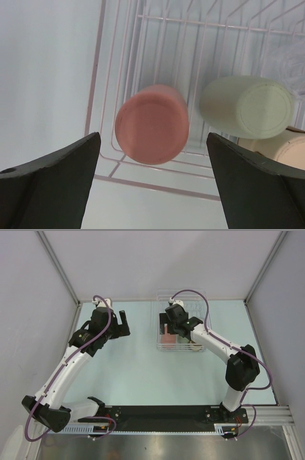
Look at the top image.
width across the pale green cup located at (245, 107) = 5.9 centimeters
the pale green cup located at (245, 107) end-to-end length = 11.1 centimeters
viewer distance to the rack located at (125, 57) = 30.1 centimeters
the salmon cup located at (151, 124) or the beige cup located at (281, 148) in front = the salmon cup
